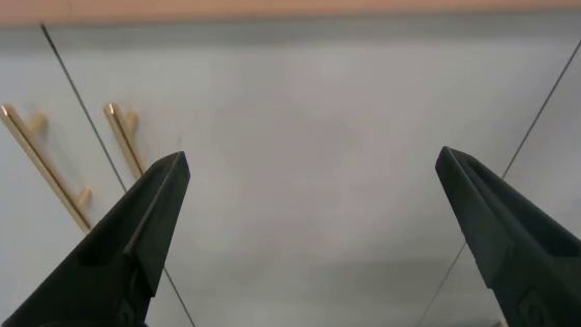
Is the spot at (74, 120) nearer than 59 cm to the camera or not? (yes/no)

yes

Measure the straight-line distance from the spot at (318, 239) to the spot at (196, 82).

24 cm

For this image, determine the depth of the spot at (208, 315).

58 cm

